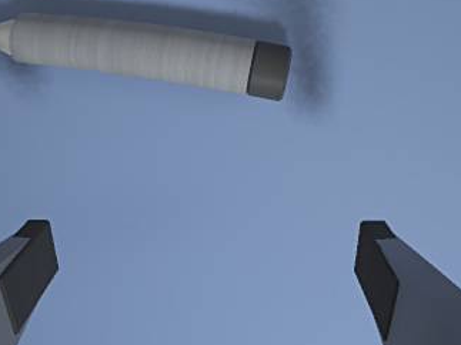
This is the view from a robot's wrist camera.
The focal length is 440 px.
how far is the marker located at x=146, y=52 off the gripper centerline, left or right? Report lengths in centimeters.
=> 1.8 cm to the left
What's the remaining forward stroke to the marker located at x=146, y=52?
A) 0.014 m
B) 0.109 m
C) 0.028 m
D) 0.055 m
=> C
